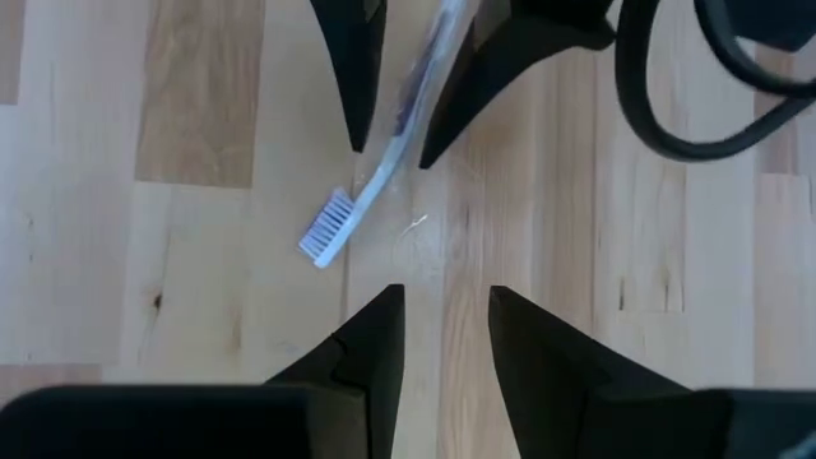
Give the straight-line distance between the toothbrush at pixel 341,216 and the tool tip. 8.2 centimetres in a straight line.
